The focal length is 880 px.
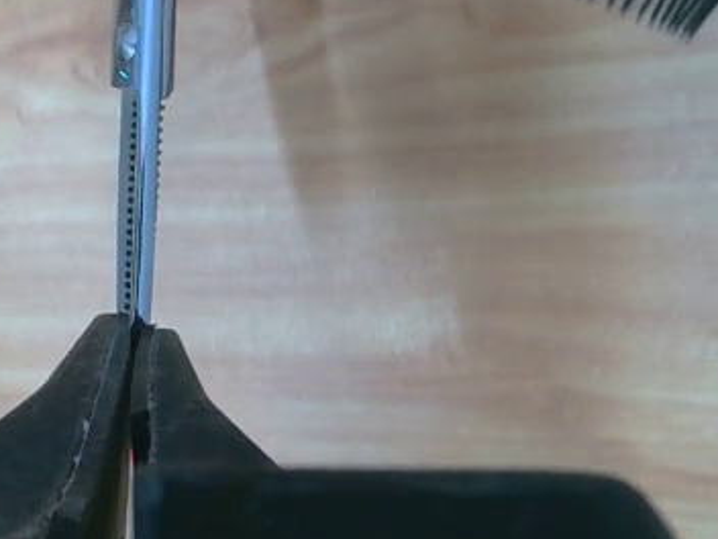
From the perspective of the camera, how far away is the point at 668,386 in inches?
7.53

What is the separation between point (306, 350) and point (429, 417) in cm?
3.1

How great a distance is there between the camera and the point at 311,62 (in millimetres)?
179

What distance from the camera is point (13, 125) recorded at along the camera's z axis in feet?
0.655

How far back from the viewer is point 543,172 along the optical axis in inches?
7.06

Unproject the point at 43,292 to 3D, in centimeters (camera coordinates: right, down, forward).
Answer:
(-8.2, 0.6, 21.7)

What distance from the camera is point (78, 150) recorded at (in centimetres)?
19.9

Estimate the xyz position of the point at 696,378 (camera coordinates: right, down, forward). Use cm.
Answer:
(6.4, 2.1, 18.9)

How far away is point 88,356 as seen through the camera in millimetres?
119

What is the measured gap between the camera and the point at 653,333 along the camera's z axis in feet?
0.615

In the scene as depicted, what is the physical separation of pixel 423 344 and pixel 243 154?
0.057 meters

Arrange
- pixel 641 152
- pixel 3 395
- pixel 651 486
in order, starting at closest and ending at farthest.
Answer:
pixel 641 152
pixel 651 486
pixel 3 395

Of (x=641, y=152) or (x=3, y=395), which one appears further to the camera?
(x=3, y=395)

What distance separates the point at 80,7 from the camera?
7.25 inches

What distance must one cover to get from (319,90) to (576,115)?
0.161 feet

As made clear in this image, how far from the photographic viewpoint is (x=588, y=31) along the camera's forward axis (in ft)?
0.549

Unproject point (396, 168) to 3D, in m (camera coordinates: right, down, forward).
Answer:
(0.007, -0.021, 0.185)

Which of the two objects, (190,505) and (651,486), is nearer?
(190,505)

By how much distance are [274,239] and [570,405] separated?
7.1 centimetres

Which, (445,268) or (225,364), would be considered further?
(225,364)

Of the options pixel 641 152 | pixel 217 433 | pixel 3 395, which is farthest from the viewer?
pixel 3 395

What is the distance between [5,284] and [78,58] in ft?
0.221

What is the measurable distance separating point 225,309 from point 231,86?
54 mm
